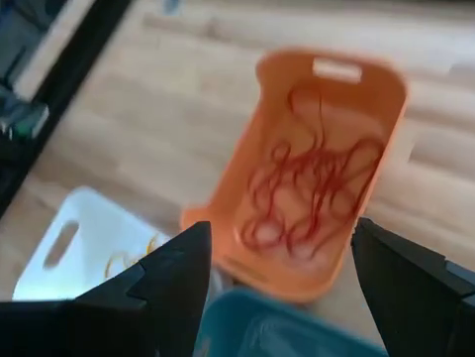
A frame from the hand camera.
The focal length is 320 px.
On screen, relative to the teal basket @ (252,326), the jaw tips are higher.
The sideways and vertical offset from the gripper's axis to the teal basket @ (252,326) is 1.4 centimetres to the left and 18.1 centimetres down.
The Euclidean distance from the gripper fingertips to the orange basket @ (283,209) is 22.8 centimetres.
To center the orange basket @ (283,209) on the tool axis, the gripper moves 1.7 centimetres to the right and 9.2 centimetres down.
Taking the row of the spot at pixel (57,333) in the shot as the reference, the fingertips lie above it.
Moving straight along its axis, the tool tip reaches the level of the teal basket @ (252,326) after 13.9 centimetres.
